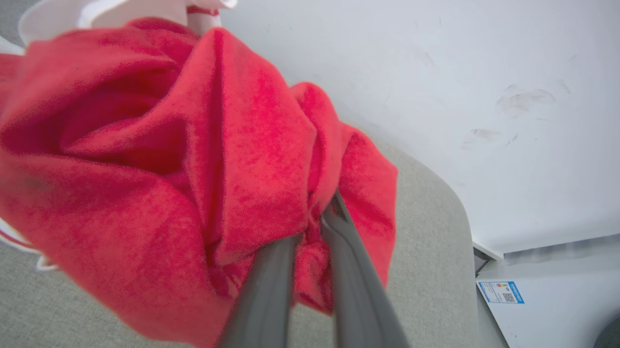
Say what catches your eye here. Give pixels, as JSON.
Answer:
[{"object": "garment", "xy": [143, 169]}]

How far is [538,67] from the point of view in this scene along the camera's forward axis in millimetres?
364

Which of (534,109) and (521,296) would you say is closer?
(534,109)

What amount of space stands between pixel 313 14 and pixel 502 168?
1.712 feet

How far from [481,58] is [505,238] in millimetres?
619

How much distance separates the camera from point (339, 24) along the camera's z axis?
40.7 centimetres

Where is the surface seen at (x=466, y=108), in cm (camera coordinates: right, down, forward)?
(30.2, -12.7, 45.5)

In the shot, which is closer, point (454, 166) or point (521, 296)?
point (454, 166)

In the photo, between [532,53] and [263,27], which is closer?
[532,53]

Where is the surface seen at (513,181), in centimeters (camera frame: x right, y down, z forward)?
(48.1, 1.7, 55.3)

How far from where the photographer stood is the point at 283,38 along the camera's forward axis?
1.491 ft

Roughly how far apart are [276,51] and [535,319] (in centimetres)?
99.0

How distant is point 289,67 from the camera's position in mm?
500

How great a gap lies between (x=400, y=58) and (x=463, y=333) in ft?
1.39

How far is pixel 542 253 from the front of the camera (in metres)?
0.71

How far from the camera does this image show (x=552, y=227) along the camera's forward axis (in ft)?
2.07

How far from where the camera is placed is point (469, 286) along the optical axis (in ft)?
1.04

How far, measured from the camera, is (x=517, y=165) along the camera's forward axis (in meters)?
0.52
